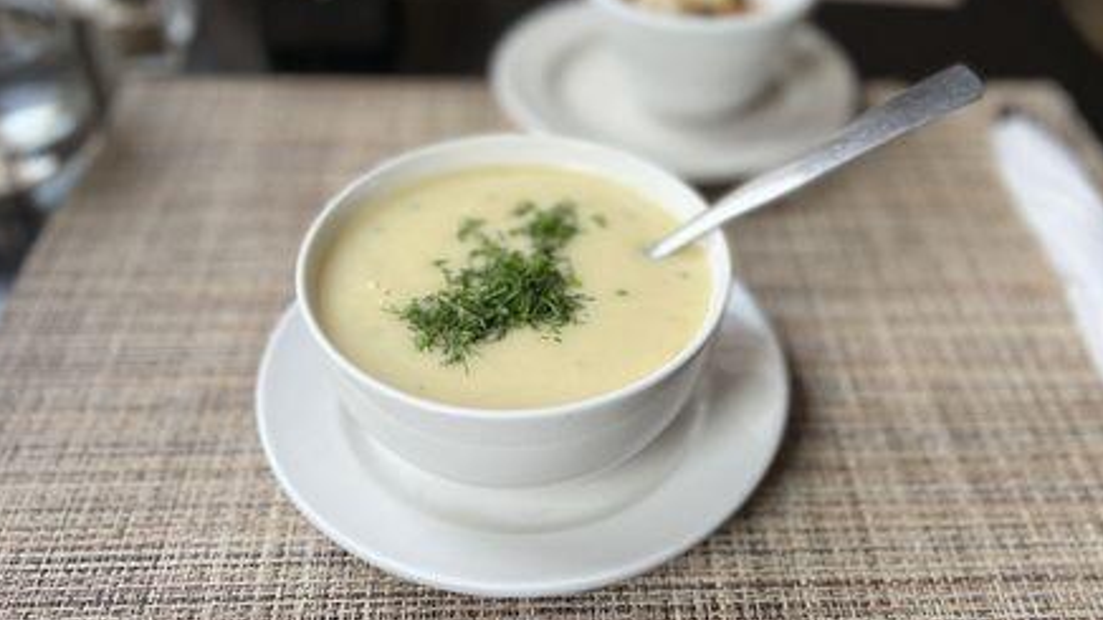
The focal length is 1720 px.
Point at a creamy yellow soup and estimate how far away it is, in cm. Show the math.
Location: (524, 355)
Edges: (317, 284), (707, 294)
Size in pixels = √((707 - 317)² + (294 - 284)²) = 390 px
True size ≈ 10.8 cm
Distance from the camera = focal length · true size / size in pixels = 1720 · 10.8 / 390 = 47.6 cm
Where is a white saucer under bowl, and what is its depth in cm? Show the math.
Location: (542, 514)
Edges: (284, 489), (775, 454)
Size in pixels = √((775 - 284)² + (489 - 454)²) = 492 px
True size ≈ 13.1 cm
Distance from the camera = focal length · true size / size in pixels = 1720 · 13.1 / 492 = 45.8 cm
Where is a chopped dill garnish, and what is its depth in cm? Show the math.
Location: (502, 284)
Edges: (416, 345), (578, 231)
Size in pixels = √((578 - 416)² + (345 - 231)²) = 198 px
True size ≈ 5.4 cm
Distance from the camera = focal length · true size / size in pixels = 1720 · 5.4 / 198 = 46.9 cm
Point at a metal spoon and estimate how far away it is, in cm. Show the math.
Location: (836, 150)
Edges: (648, 254), (977, 77)
Size in pixels = √((977 - 648)² + (254 - 77)²) = 374 px
True size ≈ 10.5 cm
Distance from the camera = focal length · true size / size in pixels = 1720 · 10.5 / 374 = 48.3 cm
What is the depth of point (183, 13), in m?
0.691
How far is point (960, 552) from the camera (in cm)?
47.4
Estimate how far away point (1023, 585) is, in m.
0.467
